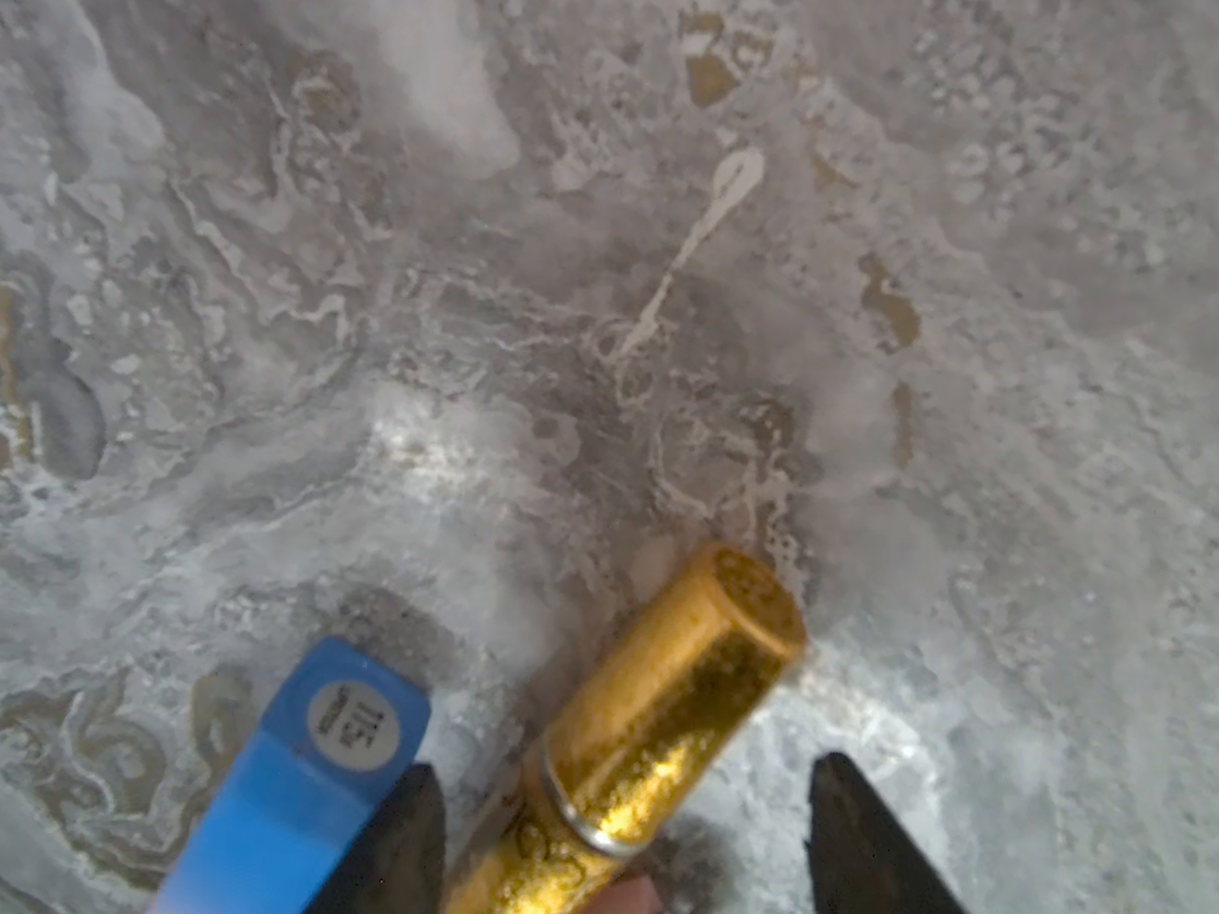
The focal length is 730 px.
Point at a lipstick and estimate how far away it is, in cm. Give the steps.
Location: (636, 736)
Edges: (550, 725), (666, 820)
Apparent size = √((666 − 550)² + (820 − 725)²) = 150 px
True size ≈ 1.8 cm
Distance = focal length × true size / apparent size = 730 × 1.8 / 150 = 8.8 cm
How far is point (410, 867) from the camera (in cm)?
7.8
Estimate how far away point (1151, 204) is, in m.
0.08
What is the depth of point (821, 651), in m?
0.10
